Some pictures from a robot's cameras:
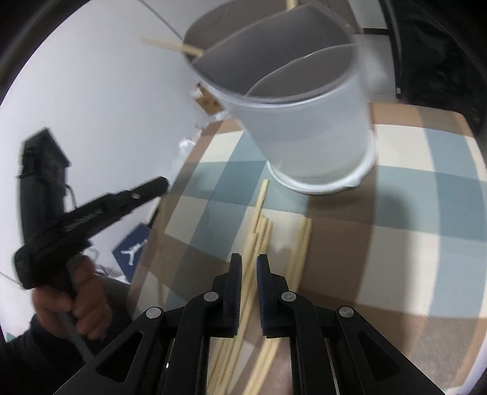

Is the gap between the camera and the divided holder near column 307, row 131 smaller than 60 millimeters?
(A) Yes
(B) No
B

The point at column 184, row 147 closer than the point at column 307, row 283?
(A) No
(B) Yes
A

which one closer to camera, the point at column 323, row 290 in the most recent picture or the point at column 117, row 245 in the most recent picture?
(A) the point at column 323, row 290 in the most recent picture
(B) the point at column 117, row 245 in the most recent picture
A

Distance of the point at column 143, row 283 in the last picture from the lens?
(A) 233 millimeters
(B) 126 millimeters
A

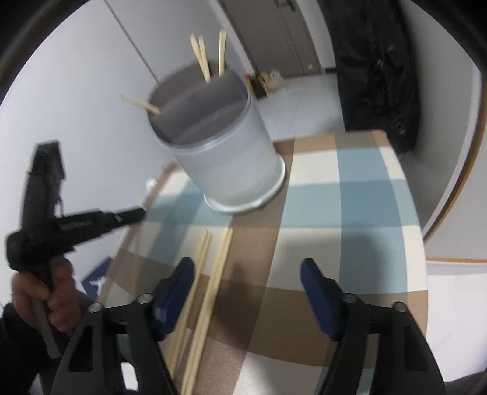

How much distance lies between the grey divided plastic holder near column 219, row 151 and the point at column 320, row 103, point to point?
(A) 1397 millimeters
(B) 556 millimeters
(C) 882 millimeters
A

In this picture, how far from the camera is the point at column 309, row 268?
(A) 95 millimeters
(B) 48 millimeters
A

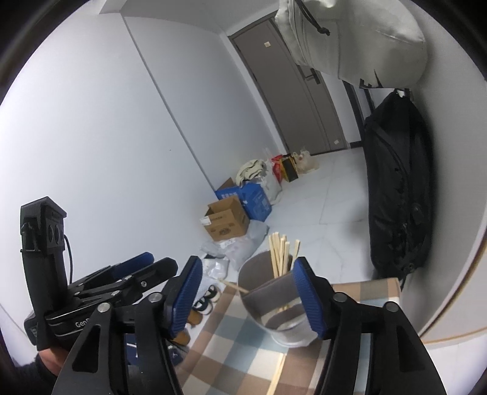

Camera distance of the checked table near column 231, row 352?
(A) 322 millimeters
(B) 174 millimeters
A

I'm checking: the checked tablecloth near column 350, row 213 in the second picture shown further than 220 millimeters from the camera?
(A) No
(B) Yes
A

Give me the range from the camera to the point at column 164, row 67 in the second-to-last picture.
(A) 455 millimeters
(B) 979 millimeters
B

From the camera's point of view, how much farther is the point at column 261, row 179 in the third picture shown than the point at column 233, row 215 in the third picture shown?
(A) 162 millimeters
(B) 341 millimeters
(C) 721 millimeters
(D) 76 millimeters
B

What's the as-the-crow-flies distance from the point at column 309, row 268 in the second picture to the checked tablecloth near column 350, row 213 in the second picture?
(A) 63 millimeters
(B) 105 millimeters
B

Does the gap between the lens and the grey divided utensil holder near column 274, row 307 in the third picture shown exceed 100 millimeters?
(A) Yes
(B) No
A

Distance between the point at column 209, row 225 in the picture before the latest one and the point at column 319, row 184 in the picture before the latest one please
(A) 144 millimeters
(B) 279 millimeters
A

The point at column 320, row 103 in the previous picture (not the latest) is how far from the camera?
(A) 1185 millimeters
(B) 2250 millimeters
A

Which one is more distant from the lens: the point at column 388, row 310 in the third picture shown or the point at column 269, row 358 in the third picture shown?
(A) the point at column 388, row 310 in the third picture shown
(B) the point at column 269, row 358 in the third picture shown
B

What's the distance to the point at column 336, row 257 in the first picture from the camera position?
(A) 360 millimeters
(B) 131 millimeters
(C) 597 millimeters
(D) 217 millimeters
B

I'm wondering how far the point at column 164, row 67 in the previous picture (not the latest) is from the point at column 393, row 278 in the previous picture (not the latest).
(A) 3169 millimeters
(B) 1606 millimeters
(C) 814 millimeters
B

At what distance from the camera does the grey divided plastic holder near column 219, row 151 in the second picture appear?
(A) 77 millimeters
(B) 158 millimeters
B

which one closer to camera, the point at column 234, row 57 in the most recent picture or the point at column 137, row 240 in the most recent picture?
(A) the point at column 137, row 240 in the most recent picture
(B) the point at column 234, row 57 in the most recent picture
A

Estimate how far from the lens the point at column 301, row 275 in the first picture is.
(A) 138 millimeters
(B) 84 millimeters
A

